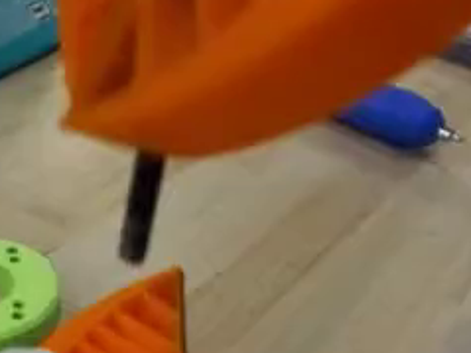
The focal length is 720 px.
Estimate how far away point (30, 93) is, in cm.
63.5
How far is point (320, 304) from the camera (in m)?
0.449
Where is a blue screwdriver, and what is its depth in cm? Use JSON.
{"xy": [395, 115], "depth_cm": 60.7}
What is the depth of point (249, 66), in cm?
7.4
